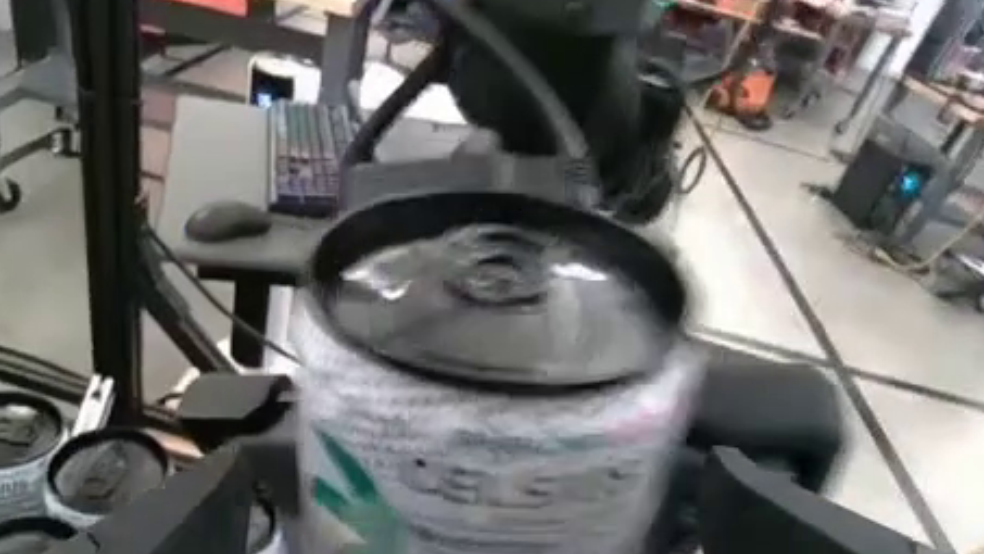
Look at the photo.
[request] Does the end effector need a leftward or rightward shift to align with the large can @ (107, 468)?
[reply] left
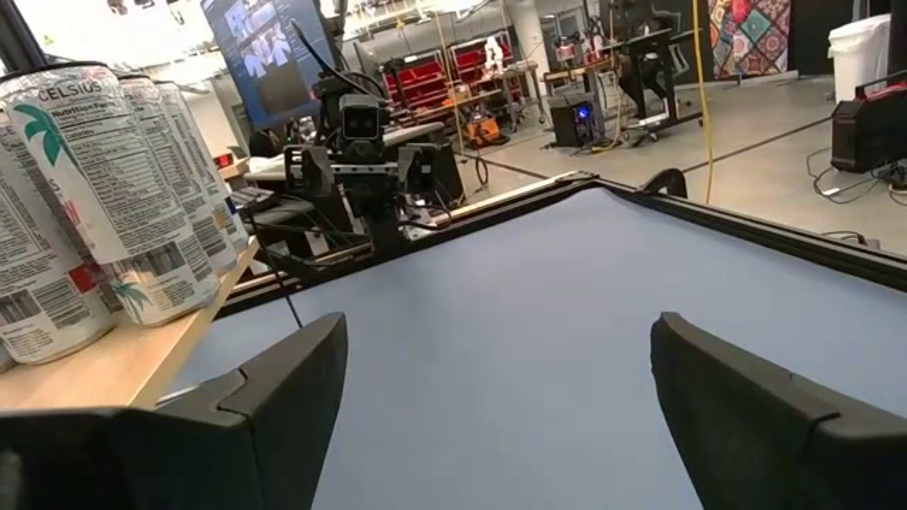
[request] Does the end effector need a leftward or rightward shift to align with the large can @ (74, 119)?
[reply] left
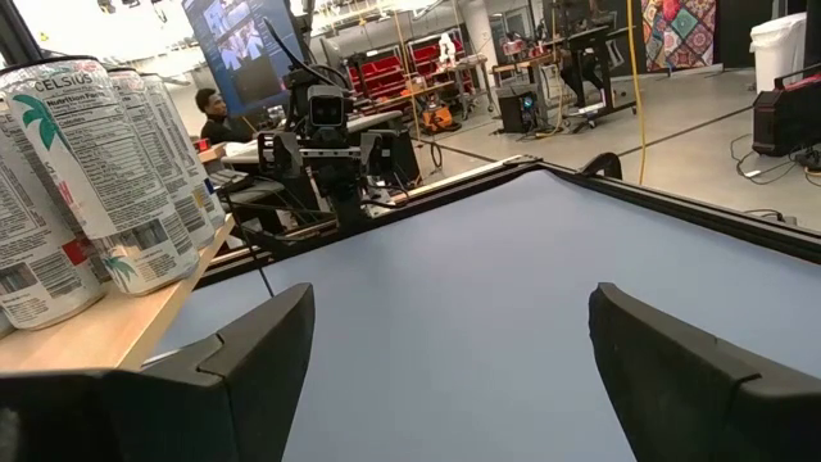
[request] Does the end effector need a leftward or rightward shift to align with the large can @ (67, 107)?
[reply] left
